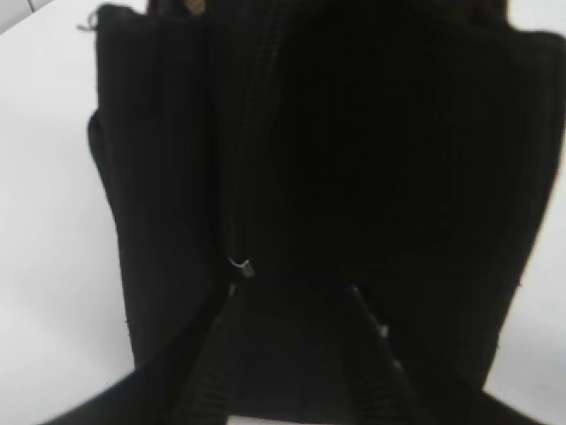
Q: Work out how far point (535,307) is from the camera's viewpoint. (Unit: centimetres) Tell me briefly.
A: 25.7 centimeters or so.
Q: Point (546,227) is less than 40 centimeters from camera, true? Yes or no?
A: Yes
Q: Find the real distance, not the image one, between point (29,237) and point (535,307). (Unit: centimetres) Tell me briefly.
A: Roughly 31.2 centimeters in a straight line.
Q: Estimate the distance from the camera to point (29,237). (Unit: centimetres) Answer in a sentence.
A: I'd estimate 27.8 centimeters.
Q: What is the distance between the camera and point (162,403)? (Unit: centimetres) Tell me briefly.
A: About 6.6 centimeters.
